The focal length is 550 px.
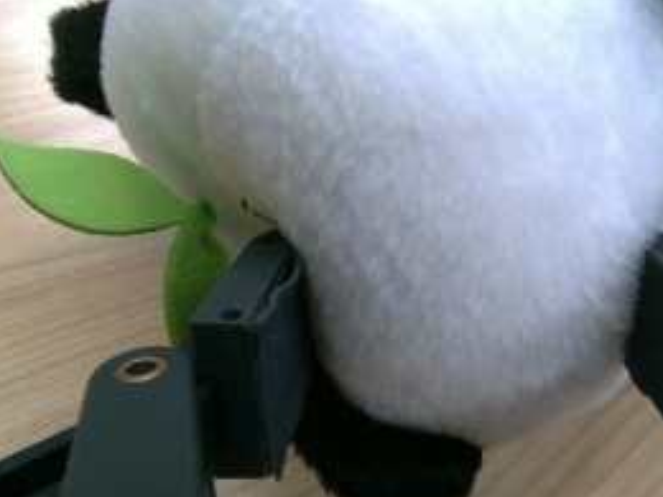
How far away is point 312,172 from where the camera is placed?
8.1cm

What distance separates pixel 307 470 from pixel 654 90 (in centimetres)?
11.5

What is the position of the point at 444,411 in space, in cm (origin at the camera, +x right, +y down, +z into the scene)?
(2.0, 2.9, 9.5)

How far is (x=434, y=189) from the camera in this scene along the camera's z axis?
0.252 ft

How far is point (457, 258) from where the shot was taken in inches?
3.45

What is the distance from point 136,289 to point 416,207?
111 mm

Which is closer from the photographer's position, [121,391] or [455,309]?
[121,391]

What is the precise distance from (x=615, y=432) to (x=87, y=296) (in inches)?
6.22

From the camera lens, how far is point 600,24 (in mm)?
90

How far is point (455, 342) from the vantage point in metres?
0.091

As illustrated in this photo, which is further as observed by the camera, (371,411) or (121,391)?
(371,411)

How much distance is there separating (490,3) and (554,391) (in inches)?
2.48

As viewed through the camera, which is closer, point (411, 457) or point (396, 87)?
point (396, 87)

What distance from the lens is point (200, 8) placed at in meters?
0.087

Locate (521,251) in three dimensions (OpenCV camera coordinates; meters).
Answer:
(0.031, 0.000, 0.088)

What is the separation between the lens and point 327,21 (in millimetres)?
78

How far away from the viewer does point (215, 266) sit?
117 millimetres

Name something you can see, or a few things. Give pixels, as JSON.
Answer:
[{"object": "green felt leaf", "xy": [100, 192]}]
